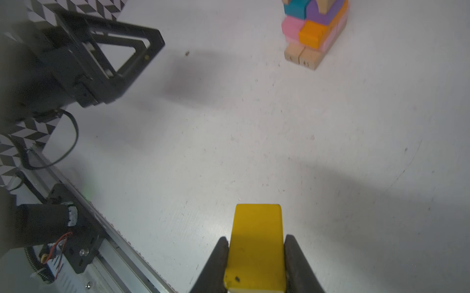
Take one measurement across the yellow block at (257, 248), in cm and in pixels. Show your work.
True span ≈ 2.6 cm
Edges: (229, 248), (283, 248)
Span in pixels = 283 - 229 = 54 px
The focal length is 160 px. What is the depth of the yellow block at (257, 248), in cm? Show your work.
Depth = focal length × true span / span in pixels = 160 × 2.6 / 54 = 7.7 cm
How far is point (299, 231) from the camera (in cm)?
18.2
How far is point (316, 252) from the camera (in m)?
0.172
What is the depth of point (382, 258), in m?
0.155
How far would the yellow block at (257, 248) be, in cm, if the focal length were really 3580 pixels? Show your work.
Depth = focal length × true span / span in pixels = 3580 × 2.6 / 54 = 172.4 cm
